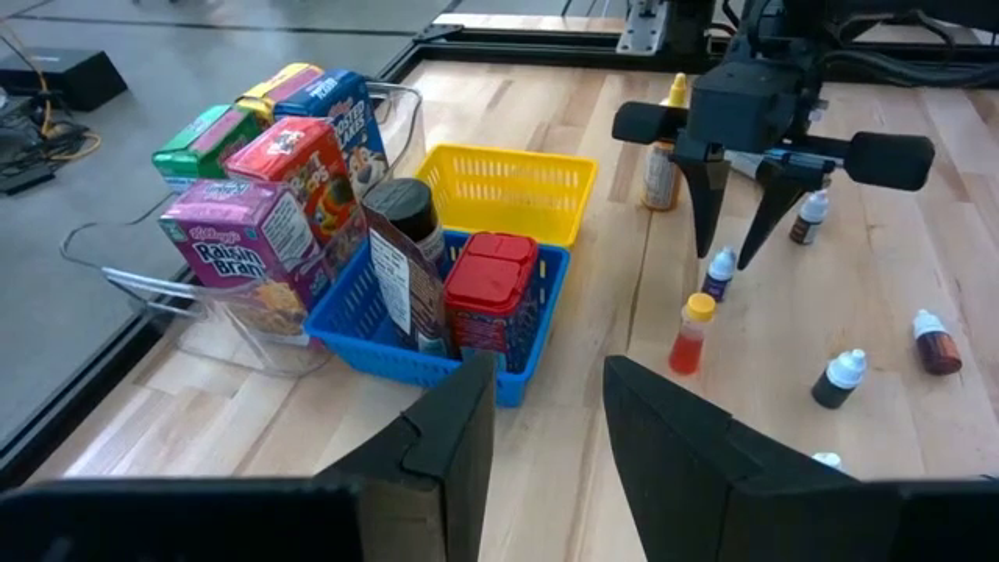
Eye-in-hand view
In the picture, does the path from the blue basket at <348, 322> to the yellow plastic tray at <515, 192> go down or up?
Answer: up
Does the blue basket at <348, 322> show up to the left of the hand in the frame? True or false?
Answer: true
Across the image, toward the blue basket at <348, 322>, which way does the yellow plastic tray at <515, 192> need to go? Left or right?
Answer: left
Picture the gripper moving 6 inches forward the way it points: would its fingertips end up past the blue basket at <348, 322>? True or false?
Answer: false
